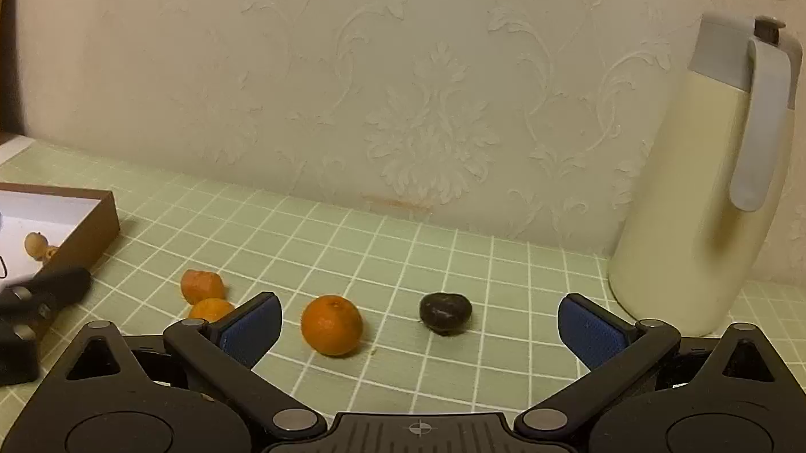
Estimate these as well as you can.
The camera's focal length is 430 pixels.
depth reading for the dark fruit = 30.1 centimeters
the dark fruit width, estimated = 3.8 centimeters
